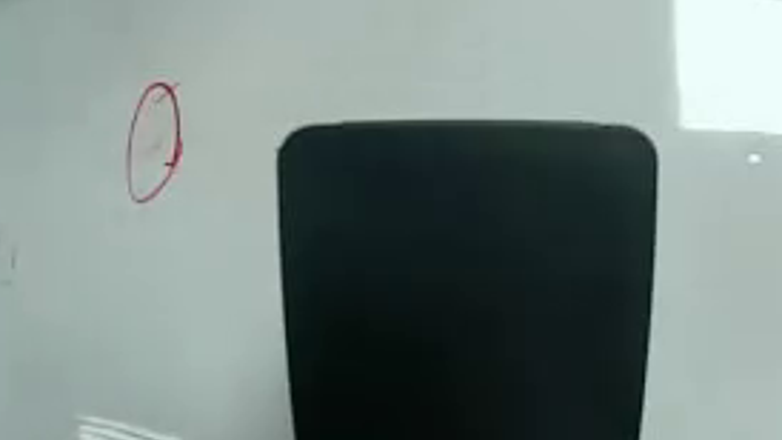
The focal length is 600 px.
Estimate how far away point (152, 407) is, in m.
0.230
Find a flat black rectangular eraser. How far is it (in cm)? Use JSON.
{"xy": [469, 358], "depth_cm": 7.9}
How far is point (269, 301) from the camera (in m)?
0.223
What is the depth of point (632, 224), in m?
0.076
